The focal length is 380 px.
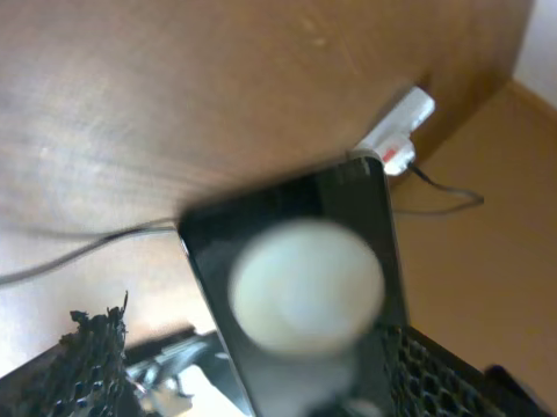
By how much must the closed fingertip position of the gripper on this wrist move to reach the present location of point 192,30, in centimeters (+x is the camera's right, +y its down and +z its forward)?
(-4.3, -13.3, 11.2)

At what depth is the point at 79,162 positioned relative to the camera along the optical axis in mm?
225

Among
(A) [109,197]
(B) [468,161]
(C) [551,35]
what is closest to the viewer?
(A) [109,197]

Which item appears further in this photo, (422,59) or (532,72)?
(532,72)

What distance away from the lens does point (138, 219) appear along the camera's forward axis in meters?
0.311

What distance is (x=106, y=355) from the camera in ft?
0.294

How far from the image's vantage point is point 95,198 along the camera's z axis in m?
0.259

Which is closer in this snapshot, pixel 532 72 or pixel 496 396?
pixel 496 396

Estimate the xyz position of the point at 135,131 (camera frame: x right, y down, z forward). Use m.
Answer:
(-0.091, -0.049, 0.235)

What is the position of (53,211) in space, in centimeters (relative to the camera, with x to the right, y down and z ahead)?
(-14.8, 0.2, 24.1)

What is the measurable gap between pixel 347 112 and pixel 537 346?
63.8cm

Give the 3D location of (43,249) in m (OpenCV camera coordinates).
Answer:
(-0.169, 0.030, 0.263)

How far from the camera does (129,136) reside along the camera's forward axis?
0.235 meters

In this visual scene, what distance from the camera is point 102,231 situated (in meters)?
0.292

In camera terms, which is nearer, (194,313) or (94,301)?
(94,301)

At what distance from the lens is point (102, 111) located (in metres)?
0.209

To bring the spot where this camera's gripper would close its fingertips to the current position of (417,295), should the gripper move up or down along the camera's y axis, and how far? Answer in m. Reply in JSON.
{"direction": "down", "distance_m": 0.156}

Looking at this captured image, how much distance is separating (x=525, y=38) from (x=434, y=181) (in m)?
0.313

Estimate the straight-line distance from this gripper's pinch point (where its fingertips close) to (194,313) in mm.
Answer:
562

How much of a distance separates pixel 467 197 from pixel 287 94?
643mm

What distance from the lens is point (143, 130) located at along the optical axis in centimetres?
23.9

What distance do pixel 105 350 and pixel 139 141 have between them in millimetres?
181

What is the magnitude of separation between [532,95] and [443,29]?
0.517 metres

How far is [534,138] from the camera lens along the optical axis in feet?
2.573

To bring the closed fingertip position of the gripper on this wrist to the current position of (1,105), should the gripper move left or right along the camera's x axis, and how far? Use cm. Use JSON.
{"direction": "left", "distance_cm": 12.4}

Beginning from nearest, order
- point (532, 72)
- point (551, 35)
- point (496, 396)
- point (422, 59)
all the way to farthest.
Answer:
point (496, 396)
point (422, 59)
point (551, 35)
point (532, 72)

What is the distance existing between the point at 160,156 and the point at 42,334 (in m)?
0.229
